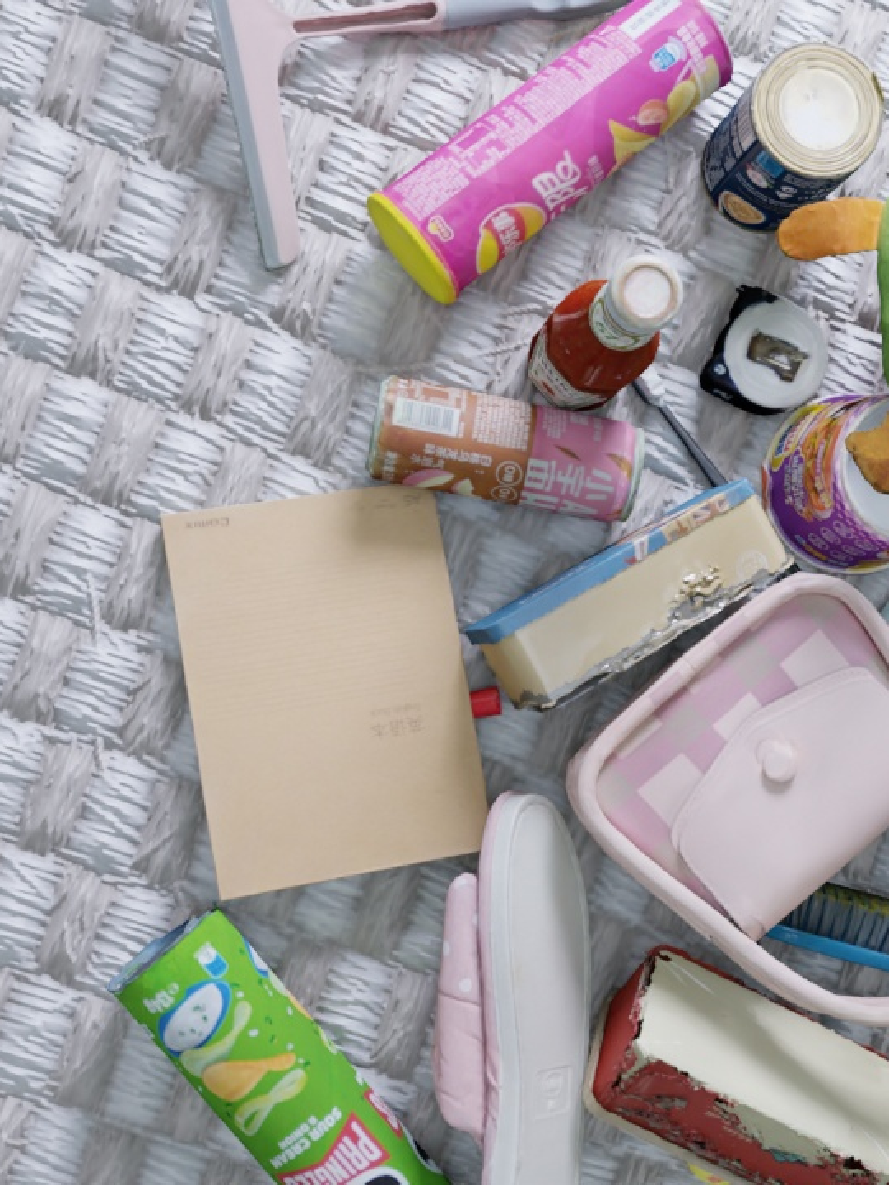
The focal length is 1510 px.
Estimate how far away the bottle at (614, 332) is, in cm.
77.1
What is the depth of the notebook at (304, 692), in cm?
82.4
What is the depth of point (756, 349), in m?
0.860
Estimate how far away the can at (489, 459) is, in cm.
83.4
